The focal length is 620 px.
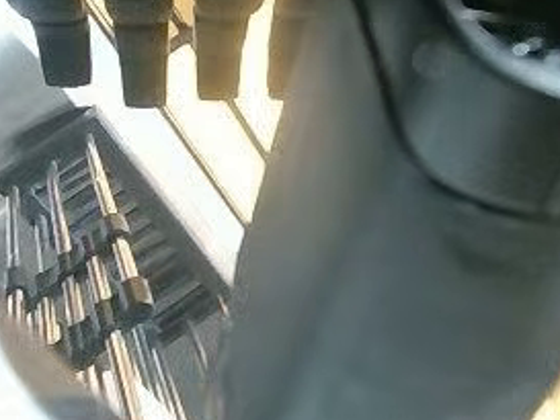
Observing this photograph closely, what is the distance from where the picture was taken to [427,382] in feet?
0.246

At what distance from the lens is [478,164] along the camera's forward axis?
2.07 inches

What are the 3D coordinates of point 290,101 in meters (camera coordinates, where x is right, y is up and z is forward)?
(0.001, 0.013, 0.075)

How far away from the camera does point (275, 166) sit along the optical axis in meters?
0.080

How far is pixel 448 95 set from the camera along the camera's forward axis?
0.167 ft

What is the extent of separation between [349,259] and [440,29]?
0.027m

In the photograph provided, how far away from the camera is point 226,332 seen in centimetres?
10.1

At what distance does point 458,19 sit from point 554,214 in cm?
1.9

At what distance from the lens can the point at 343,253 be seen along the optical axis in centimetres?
6.9

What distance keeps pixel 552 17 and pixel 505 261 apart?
22 mm

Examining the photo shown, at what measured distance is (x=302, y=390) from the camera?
0.085 metres

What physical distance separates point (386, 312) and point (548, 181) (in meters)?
0.023

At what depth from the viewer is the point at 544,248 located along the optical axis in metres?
0.060

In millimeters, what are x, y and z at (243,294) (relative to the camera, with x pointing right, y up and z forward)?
(-6, -13, 94)

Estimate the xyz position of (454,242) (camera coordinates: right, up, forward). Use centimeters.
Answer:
(1.5, -0.3, 6.0)

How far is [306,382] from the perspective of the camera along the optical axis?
0.274 ft
